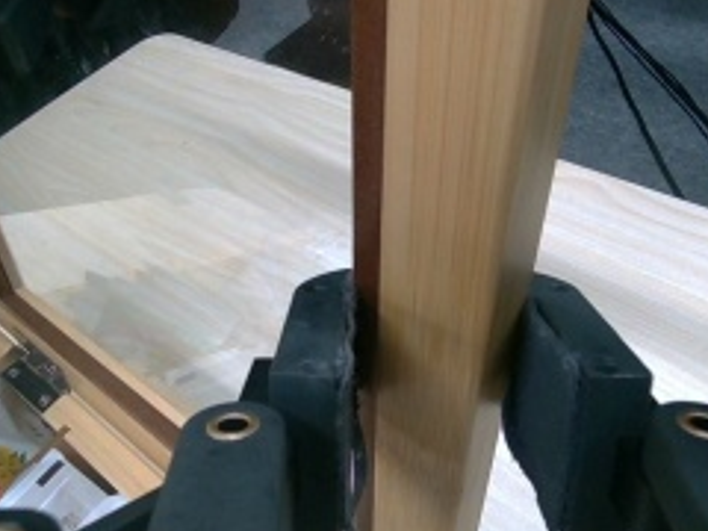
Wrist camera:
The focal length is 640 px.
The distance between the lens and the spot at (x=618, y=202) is 35.0 cm.
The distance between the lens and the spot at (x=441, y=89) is 6.3 cm.
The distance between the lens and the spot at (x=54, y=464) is 22.5 cm.
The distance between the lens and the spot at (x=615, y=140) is 128.5 cm.
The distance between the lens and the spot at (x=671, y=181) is 118.1 cm.
